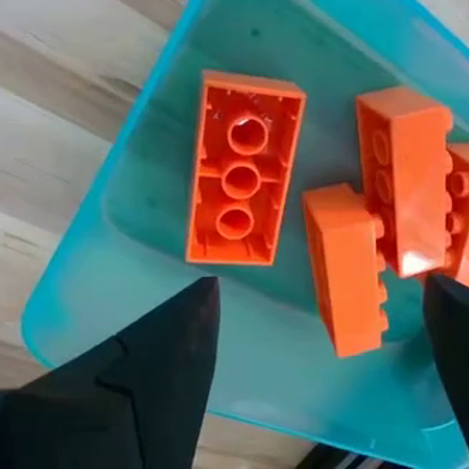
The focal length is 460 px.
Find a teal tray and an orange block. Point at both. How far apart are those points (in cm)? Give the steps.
Teal tray: pixel (317, 23), depth ≈ 15.9 cm
Orange block: pixel (250, 109), depth ≈ 14.6 cm
Gap in the image plane ≈ 4.0 cm
Depth gap = 15.9 - 14.6 = 1.3 cm
Straight-line distance = √(gap in the image plane² + depth gap²) = √(4.0² + 1.3²) = 4.2 cm
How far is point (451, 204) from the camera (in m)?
0.173
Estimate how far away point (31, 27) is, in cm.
14.5
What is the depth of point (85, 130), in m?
0.163
